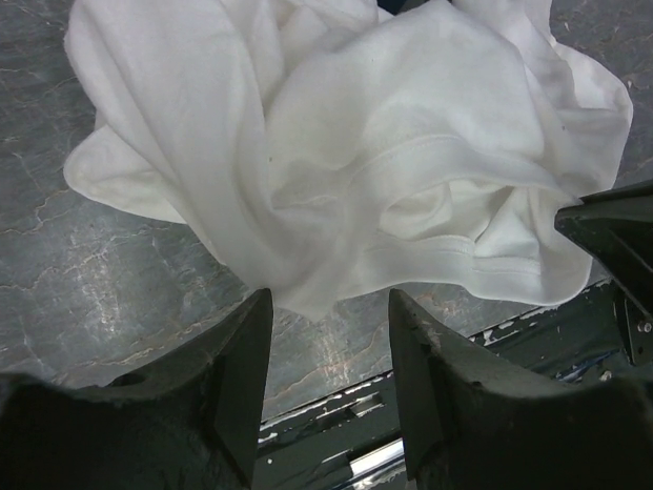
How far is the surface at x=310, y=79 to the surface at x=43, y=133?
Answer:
14.5 cm
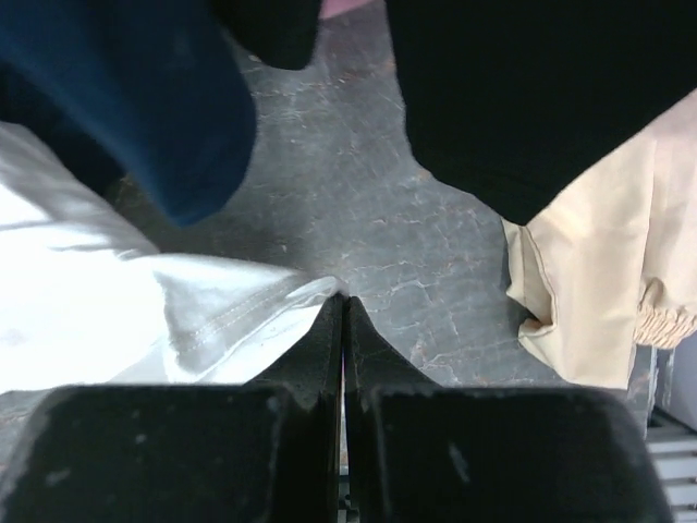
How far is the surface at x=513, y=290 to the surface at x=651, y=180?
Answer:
13.8 cm
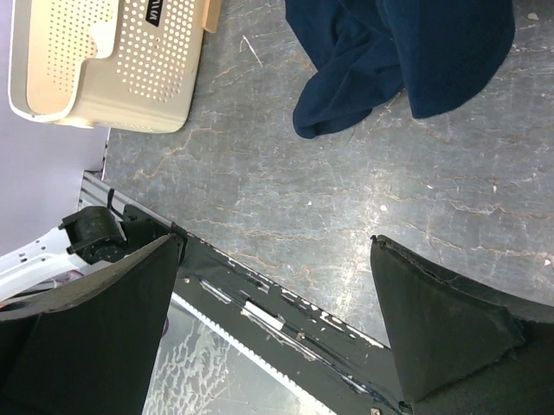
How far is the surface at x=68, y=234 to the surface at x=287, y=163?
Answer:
35.3 cm
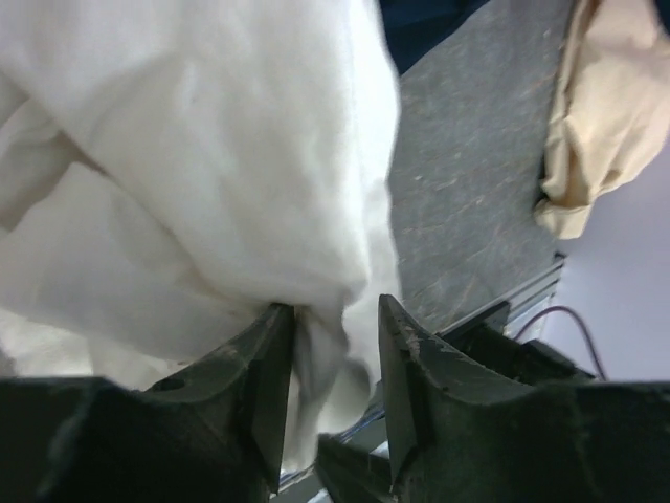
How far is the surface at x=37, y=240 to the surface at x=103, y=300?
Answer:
2.9 cm
